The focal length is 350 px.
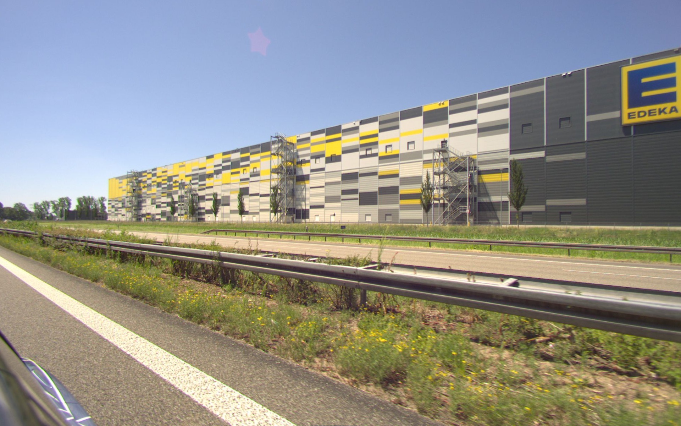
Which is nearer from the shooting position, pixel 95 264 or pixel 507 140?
pixel 95 264

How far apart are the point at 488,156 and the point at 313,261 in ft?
231

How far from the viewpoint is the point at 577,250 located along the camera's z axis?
858 inches

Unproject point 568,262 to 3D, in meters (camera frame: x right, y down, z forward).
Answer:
(10.33, 2.20, 15.66)

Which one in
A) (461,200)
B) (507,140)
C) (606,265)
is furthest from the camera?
(461,200)

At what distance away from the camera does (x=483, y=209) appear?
7453cm

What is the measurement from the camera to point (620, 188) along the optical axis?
59.8m

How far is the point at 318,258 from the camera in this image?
1452 cm

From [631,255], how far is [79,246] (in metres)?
27.6

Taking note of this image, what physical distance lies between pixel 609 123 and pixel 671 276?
64.1 metres

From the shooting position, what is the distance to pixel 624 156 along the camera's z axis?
59.6 metres

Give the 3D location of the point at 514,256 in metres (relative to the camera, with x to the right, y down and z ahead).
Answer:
(9.48, 2.32, 18.76)

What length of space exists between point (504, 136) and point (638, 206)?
83.2 ft

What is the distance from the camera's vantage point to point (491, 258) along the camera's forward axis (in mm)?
17308

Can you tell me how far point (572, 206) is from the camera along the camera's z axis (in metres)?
64.1

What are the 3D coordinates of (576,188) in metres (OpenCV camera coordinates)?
(43.60, -4.06, 63.90)

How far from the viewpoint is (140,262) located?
435 inches

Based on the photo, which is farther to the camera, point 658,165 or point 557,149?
point 557,149

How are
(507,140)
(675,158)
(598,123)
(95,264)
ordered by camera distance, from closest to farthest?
(95,264), (675,158), (598,123), (507,140)

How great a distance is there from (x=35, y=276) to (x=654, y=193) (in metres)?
76.2

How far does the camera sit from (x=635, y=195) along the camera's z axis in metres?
58.5

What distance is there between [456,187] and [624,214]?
92.7 ft
